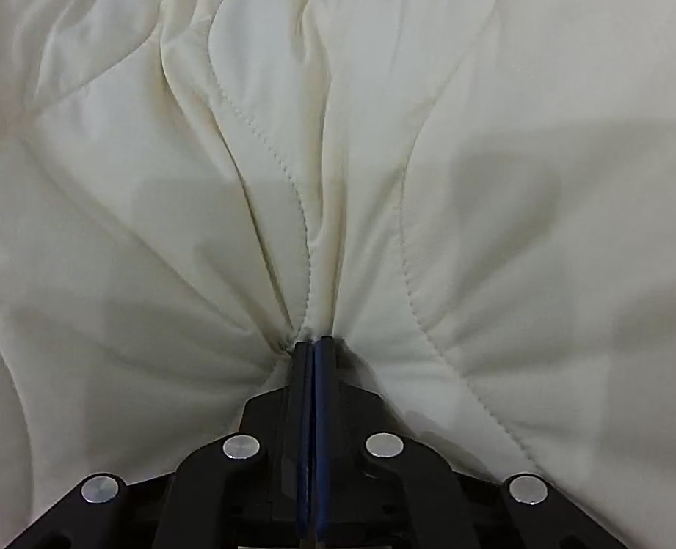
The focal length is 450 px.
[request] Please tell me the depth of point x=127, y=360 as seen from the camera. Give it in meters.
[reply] Looks like 0.12 m.
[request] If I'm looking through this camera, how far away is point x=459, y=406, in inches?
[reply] I'd estimate 4 in.
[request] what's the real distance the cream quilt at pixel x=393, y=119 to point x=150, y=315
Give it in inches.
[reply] Around 3 in.
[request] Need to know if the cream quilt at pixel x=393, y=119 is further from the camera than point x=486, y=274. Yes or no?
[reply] Yes.
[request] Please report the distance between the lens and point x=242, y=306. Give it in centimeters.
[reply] Its depth is about 12 cm.
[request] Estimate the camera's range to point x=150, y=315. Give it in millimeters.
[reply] 122 mm or so.
